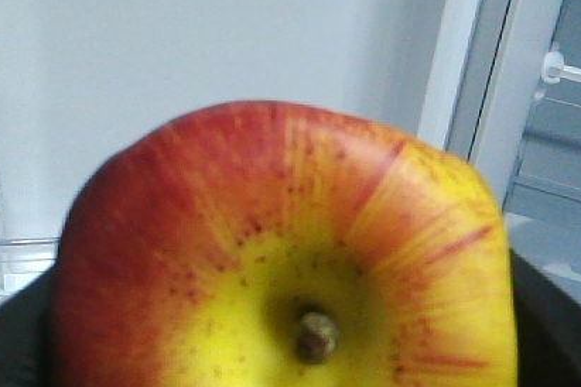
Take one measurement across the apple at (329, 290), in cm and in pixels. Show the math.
Actual size ≈ 5.7 cm
Endpoints: (53, 290), (511, 290)
Size in pixels = 511 − 53 = 458 px
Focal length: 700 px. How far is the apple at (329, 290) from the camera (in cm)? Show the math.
Distance from the camera = focal length × actual size ÷ size in pixels = 700 × 5.7 ÷ 458 = 8.7 cm
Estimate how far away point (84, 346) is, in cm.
8.2
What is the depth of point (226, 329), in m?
0.085
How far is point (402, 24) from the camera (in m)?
0.449
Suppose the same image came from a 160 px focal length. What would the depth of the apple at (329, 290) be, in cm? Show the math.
Distance from the camera = focal length × actual size ÷ size in pixels = 160 × 5.7 ÷ 458 = 2.0 cm
